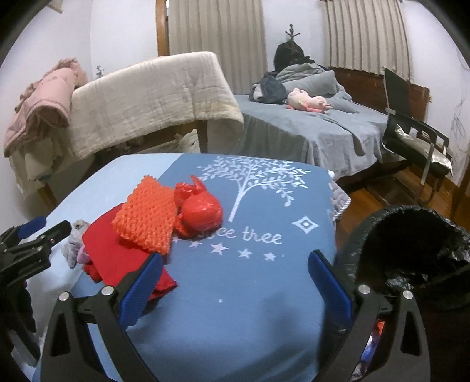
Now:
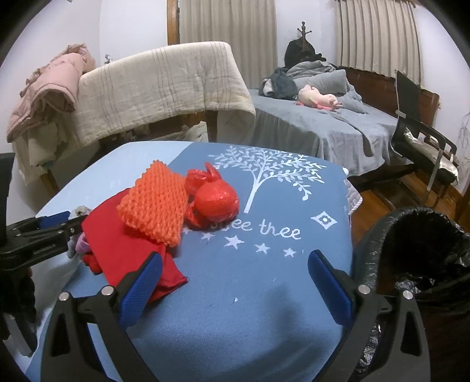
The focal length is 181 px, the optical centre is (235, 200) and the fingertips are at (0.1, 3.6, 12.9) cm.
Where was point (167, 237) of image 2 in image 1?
[157, 246]
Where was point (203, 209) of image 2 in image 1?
[189, 220]
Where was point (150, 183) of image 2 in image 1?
[141, 198]
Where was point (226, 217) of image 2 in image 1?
[211, 226]
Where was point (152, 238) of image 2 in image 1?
[144, 247]
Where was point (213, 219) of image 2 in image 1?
[199, 228]
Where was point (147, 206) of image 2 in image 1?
[138, 219]
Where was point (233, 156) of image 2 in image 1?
[220, 167]
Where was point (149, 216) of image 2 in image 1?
[141, 228]
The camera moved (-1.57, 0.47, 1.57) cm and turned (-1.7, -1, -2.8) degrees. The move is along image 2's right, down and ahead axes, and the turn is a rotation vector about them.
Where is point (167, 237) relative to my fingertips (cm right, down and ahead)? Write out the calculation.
Same point in image 1: (157, 246)
Lens distortion: small
Corrected for the turn = (157, 246) rotated by (1.7, 1, 2.8) degrees = (159, 236)
Shift in x = 159 - 167 = -8 px, too small to triangulate
Estimated depth ≈ 14.7 cm
Right of the camera ≈ -5.9 cm
Down from the camera ≈ 3.2 cm
From the fingertips = (right, down, depth) - fingertips = (-5.9, 3.2, 14.7) - (0.1, 3.6, 12.9) = (-6.0, -0.4, 1.8) cm
Between the fingers? no
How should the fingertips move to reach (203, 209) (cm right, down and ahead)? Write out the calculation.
Same point in image 1: (189, 220)
Lens distortion: too large to triangulate
Estimated depth ≈ 17.7 cm
Right of the camera = (x - centre x) * depth / focal length = (203 - 235) * 17.7 / 181 = -3.1 cm
Down from the camera = (y - centre y) * depth / focal length = (209 - 200) * 17.7 / 181 = 0.9 cm
From the fingertips = (right, down, depth) - fingertips = (-3.1, 0.9, 17.7) - (0.1, 3.6, 12.9) = (-3.2, -2.7, 4.8) cm
Between the fingers? no
